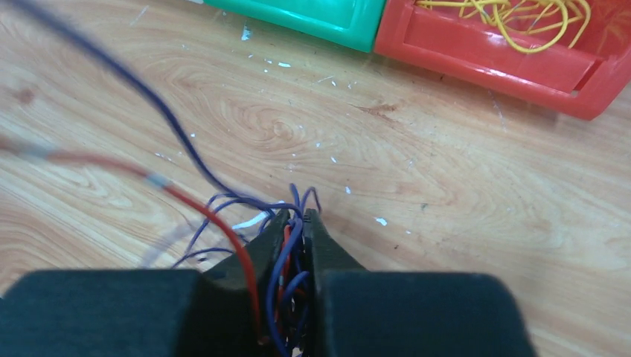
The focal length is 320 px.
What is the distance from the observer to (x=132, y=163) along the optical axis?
0.691 feet

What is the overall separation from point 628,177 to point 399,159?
0.124 meters

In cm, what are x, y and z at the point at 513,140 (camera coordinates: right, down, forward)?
(11.9, -2.2, 18.8)

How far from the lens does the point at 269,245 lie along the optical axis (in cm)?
9.8

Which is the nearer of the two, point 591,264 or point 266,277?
point 266,277

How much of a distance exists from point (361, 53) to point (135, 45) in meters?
0.172

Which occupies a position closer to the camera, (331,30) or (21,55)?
(331,30)

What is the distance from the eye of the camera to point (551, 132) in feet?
0.614

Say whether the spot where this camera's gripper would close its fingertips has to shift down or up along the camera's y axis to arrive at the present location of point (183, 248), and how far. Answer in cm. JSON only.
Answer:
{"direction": "down", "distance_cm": 2.3}

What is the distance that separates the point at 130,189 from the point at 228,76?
9.9 cm

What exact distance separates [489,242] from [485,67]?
94mm

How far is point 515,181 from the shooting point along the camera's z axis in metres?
0.180

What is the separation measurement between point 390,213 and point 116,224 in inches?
6.61

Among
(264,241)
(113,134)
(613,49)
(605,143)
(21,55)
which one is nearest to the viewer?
(264,241)

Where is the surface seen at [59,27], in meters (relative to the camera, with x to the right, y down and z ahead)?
(-0.206, -0.122, 0.259)

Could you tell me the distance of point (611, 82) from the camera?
14.9cm

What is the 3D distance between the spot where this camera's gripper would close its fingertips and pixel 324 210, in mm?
40

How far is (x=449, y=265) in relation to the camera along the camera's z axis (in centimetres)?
17.0

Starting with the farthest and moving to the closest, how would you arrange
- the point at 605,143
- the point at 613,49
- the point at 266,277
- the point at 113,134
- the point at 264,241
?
the point at 113,134 → the point at 605,143 → the point at 613,49 → the point at 264,241 → the point at 266,277

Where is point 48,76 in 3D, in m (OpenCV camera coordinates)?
(-0.203, -0.077, 0.243)

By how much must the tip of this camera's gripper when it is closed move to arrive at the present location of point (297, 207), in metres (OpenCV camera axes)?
(-0.002, -0.002, 0.027)

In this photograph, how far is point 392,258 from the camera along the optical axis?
0.174 metres

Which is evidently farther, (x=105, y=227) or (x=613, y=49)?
(x=105, y=227)

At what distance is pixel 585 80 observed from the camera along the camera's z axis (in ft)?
0.500

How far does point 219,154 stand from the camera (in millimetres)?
206

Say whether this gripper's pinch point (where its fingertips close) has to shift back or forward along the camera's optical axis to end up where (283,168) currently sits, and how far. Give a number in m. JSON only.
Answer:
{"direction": "forward", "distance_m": 0.049}

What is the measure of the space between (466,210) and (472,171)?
2.4cm
